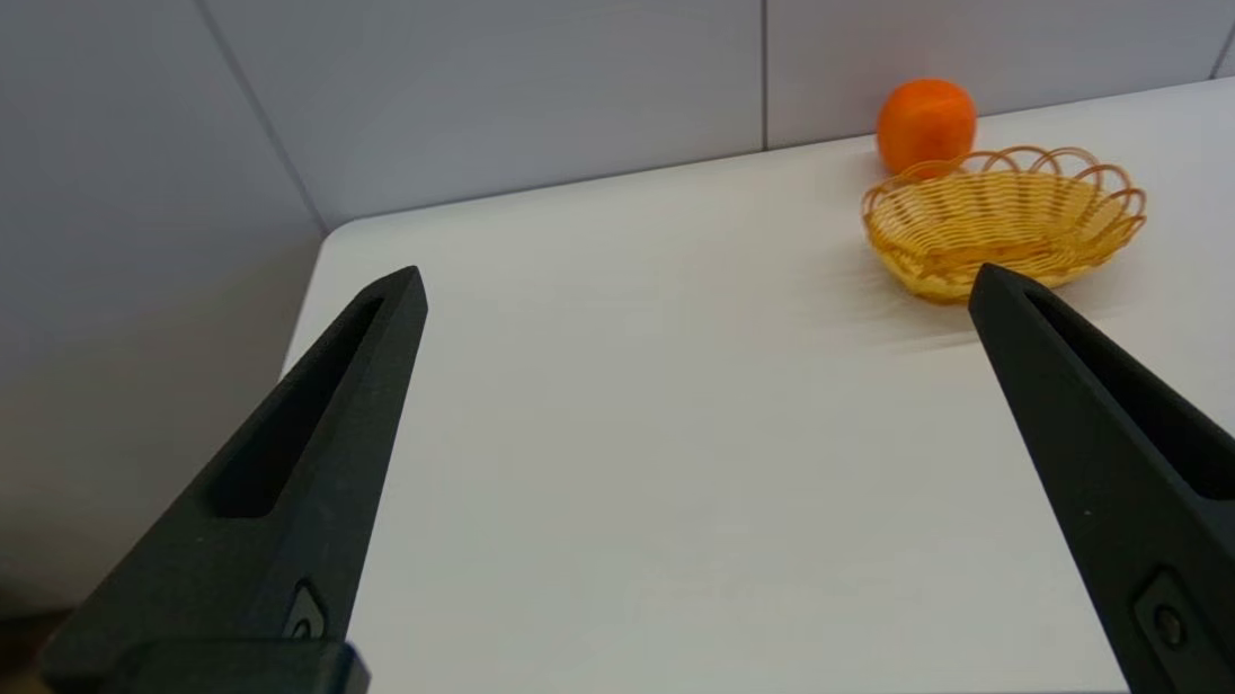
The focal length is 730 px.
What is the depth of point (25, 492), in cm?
88.0
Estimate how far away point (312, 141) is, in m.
0.594
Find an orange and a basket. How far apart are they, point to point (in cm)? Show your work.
Orange: at (926, 123), depth ≈ 54.2 cm
Basket: at (1005, 219), depth ≈ 51.6 cm
Difference in the image plane ≈ 8.8 cm
Depth difference = 54.2 − 51.6 = 2.6 cm
Distance = √(difference in the image plane² + depth difference²) = √(8.8² + 2.6²) = 9.2 cm
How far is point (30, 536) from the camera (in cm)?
95.0
